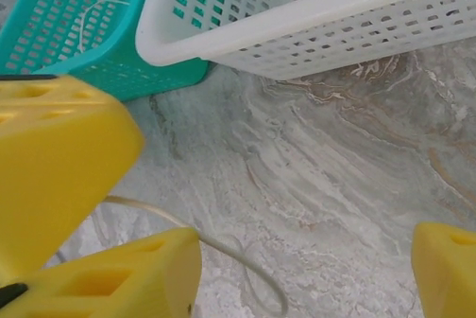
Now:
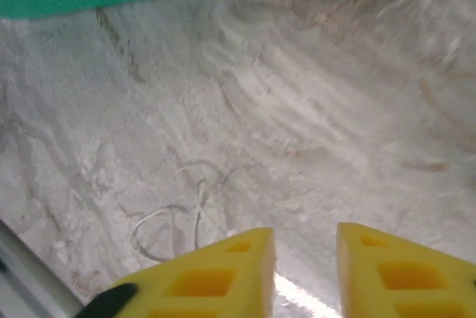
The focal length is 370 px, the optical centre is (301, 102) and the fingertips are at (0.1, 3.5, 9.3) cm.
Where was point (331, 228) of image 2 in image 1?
[342, 307]
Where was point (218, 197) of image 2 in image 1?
[235, 271]
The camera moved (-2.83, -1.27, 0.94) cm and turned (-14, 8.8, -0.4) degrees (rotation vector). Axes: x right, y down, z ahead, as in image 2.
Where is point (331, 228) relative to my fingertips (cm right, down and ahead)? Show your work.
In image 1: (342, 307)
Lens distortion: small
Without the rotation = (342, 307) rotated by (14, -8.8, 0.4) degrees = (283, 200)
Shift in x = 283 - 331 = -48 px
Pixels from centre = 283 - 301 = -18 px
Depth = (focal length * move right - pixels from centre * move ahead) / shift = (370 * (-2.83) - (-18) * 0.94) / (-48) = (-1047.1 - (-16.92)) / (-48) = -1030.18 / (-48) = 21.5 cm
Right of the camera = (x - centre x) * depth / focal length = (331 - 301) * 21.5 / 370 = 1.7 cm
Down from the camera = (y - centre y) * depth / focal length = (228 - 102) * 21.5 / 370 = 7.3 cm
Offset = (right, down, depth) - fingertips = (1.7, 7.3, 21.5) - (0.1, 3.5, 9.3) = (1.6, 3.8, 12.2) cm
Would the fingertips close on that exact spot? no
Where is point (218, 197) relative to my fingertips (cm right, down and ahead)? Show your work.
In image 1: (235, 271)
Lens distortion: small
Without the rotation = (235, 271) rotated by (14, -8.8, 0.4) degrees = (181, 174)
Shift in x = 181 - 218 = -37 px
Pixels from centre = 181 - 301 = -120 px
Depth = (focal length * move right - pixels from centre * move ahead) / shift = (370 * (-2.83) - (-120) * 0.94) / (-37) = (-1047.1 - (-112.8)) / (-37) = -934.3 / (-37) = 25.3 cm
Right of the camera = (x - centre x) * depth / focal length = (218 - 301) * 25.3 / 370 = -5.7 cm
Down from the camera = (y - centre y) * depth / focal length = (197 - 102) * 25.3 / 370 = 6.5 cm
Offset = (right, down, depth) - fingertips = (-5.7, 6.5, 25.3) - (0.1, 3.5, 9.3) = (-5.8, 3.0, 16.0) cm
Would the fingertips close on that exact spot? no
